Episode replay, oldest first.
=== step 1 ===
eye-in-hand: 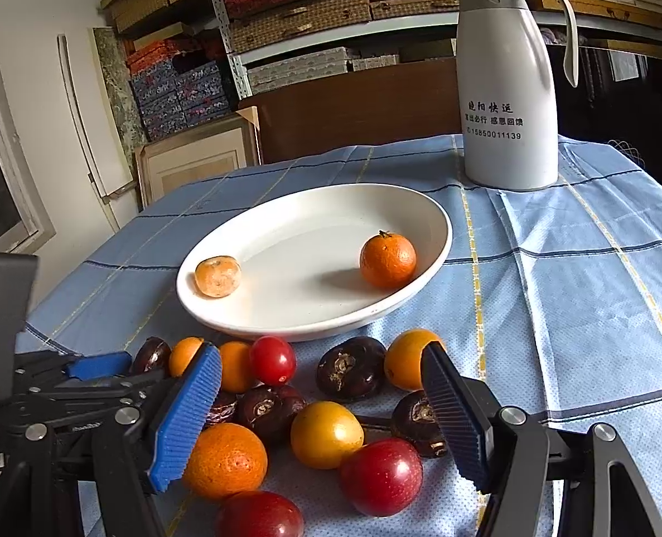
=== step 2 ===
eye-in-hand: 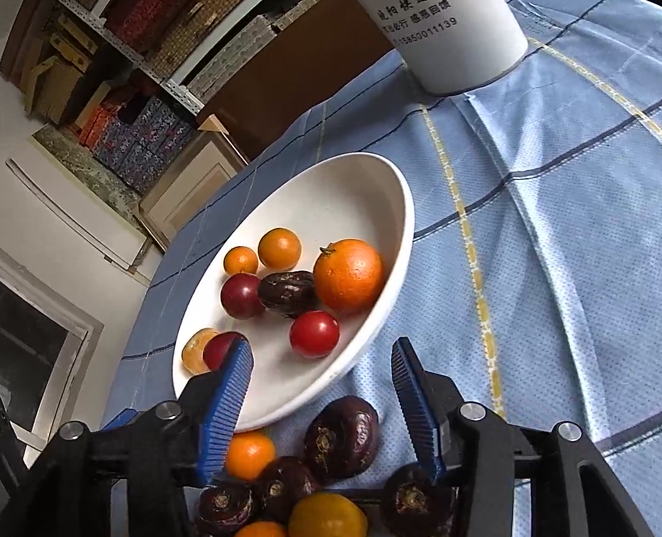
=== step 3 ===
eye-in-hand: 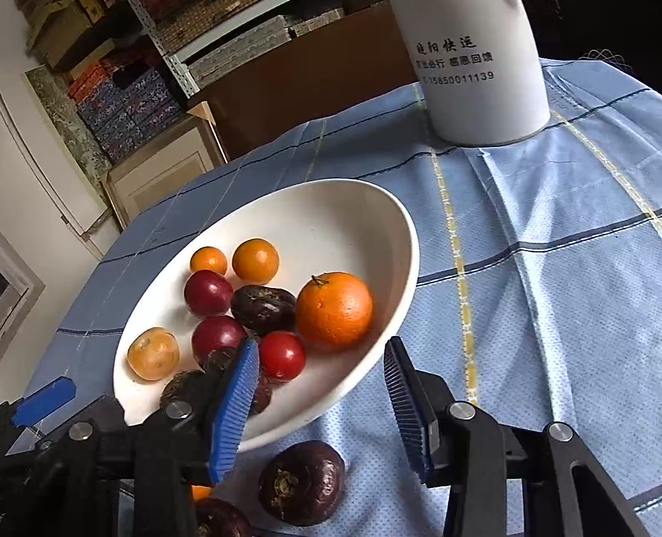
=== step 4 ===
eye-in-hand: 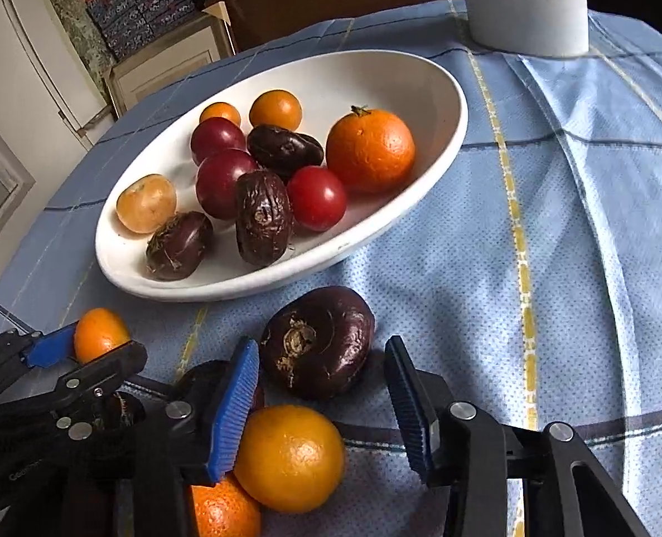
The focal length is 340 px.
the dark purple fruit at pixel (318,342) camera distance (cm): 12.2
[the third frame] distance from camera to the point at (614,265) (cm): 15.6
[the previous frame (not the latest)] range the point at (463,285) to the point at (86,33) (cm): 166.6
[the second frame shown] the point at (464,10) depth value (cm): 22.5
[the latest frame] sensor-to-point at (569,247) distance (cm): 12.9
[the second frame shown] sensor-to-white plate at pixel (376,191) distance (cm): 26.5
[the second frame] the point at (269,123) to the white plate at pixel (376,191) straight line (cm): 103.1
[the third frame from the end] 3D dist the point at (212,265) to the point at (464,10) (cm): 36.8
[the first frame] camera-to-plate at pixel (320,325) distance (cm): 20.9
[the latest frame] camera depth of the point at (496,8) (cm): 22.8
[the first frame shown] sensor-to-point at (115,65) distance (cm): 119.2
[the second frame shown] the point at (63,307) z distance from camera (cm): 110.6
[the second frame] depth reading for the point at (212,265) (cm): 36.5
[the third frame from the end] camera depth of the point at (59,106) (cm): 108.6
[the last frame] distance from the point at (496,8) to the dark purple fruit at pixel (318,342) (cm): 33.4
